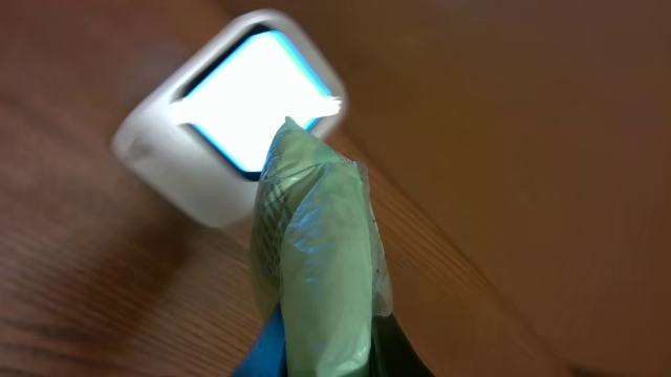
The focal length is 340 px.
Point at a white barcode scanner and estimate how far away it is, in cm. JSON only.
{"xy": [192, 140], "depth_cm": 19.7}
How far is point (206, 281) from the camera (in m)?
0.249
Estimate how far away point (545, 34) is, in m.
0.217
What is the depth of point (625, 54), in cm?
20.7
